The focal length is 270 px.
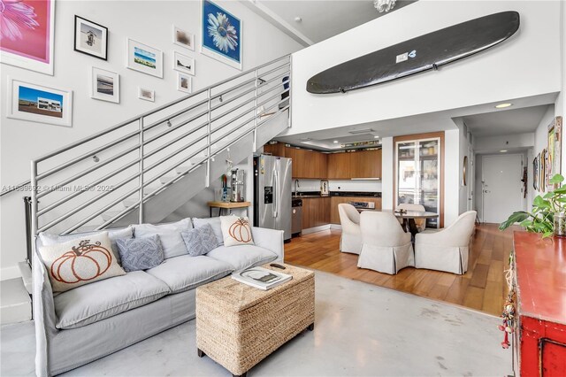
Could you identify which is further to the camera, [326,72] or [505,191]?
[505,191]

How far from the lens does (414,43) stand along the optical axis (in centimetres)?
345

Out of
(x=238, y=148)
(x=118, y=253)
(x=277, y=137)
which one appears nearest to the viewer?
(x=118, y=253)

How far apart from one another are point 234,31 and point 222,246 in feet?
14.3

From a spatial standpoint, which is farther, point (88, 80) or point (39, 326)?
point (88, 80)

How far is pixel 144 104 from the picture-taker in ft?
13.1

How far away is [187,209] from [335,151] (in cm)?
472

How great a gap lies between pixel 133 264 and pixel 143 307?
0.53 metres

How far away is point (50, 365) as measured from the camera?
5.47 feet

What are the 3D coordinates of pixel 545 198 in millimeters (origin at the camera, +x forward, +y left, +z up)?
(2080, -2044, -79)

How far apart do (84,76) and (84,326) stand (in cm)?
307

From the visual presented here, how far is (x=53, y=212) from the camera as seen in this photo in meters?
3.12

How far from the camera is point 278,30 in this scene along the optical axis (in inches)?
250

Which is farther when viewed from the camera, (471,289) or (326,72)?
(326,72)

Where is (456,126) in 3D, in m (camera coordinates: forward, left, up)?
(4.59, -2.99, 1.06)

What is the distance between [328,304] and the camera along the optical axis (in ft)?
8.86

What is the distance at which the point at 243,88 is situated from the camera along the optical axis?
559 centimetres

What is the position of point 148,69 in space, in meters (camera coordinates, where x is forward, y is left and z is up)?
(4.02, 2.03, 1.79)

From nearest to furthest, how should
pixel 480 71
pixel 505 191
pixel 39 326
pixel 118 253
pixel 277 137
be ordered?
pixel 39 326, pixel 118 253, pixel 480 71, pixel 277 137, pixel 505 191

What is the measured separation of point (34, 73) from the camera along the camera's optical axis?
301 cm

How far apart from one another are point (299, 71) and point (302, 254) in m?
3.29

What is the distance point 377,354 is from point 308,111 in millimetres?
3726

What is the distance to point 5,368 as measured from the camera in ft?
5.78
